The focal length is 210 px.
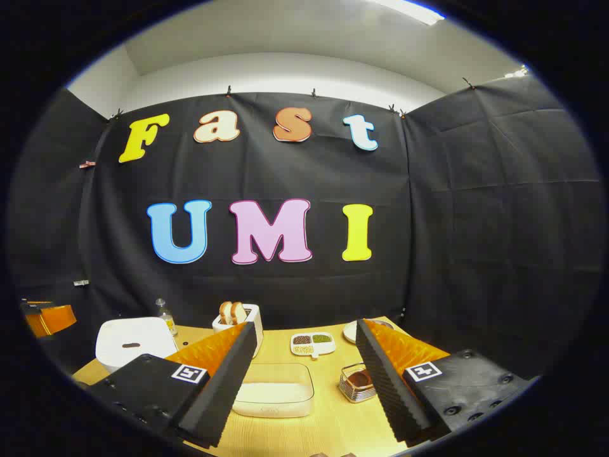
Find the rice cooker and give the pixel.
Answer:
(130, 343)

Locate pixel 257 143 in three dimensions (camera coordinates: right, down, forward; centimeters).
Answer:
(-22.7, -47.4, 89.7)

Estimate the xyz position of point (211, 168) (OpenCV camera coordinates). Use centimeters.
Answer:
(-42.9, -31.7, 83.5)

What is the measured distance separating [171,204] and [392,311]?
1326 millimetres

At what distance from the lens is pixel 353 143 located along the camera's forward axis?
3.462 feet

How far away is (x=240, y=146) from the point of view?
2.889 feet

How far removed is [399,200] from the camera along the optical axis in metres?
1.082

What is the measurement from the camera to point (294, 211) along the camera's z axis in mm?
919

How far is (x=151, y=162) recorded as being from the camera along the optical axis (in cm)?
71.3

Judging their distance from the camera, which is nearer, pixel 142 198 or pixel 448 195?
pixel 142 198

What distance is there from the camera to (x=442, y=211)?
91.2 centimetres

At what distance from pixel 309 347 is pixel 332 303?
1.151ft

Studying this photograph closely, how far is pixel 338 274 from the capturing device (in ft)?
3.109

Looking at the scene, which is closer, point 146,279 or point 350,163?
point 146,279

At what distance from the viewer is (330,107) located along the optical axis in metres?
1.047

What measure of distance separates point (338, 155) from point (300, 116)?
33.8 centimetres

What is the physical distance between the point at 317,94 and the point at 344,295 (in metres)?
1.390

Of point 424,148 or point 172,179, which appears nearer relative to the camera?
point 172,179

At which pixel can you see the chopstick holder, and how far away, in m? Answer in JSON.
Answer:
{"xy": [358, 383], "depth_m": 0.326}
